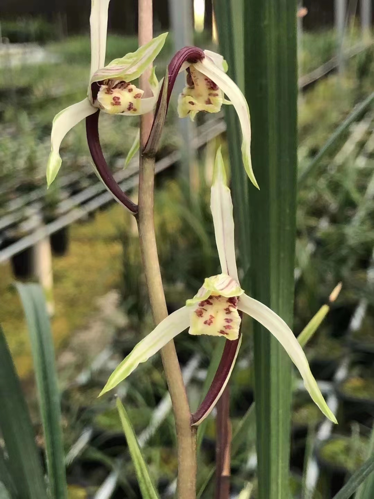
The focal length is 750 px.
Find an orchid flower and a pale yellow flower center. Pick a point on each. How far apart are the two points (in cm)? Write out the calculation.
Orchid flower: at (221, 313), depth ~ 17.1 cm
Pale yellow flower center: at (199, 95), depth ~ 17.9 cm
Offset in the image plane ~ 5.2 cm
Depth offset = 17.9 - 17.1 = 0.8 cm
Distance = sqrt(offset in the image plane**2 + depth offset**2) = sqrt(5.2**2 + 0.8**2) = 5.3 cm
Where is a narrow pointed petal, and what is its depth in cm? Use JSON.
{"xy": [223, 219], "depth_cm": 17.3}
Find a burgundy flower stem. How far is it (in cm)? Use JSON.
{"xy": [103, 163], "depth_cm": 17.6}
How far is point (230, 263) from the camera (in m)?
0.176
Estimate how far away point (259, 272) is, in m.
0.175
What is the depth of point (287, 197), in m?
0.166
